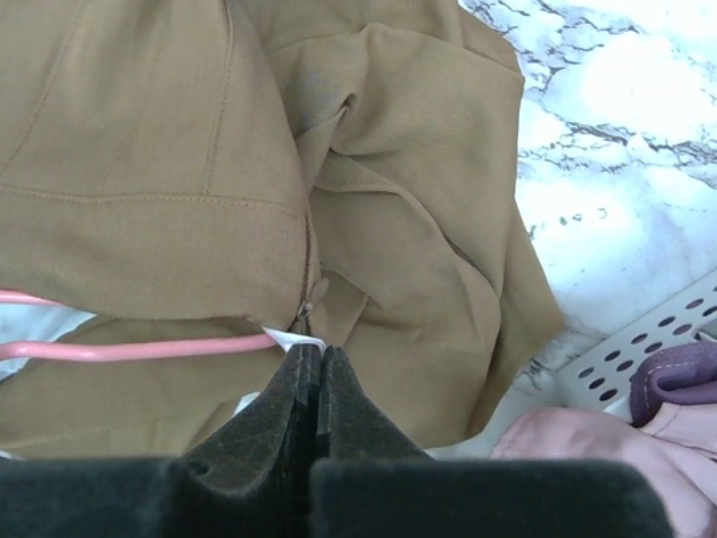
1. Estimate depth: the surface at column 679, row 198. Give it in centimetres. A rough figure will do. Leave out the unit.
29
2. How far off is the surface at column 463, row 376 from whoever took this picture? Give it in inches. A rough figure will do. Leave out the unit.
11
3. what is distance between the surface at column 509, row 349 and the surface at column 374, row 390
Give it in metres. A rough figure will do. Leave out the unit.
0.07
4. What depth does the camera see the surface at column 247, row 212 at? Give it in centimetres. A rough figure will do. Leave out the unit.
18
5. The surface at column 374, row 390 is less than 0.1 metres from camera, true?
no
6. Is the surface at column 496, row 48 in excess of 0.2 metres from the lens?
yes
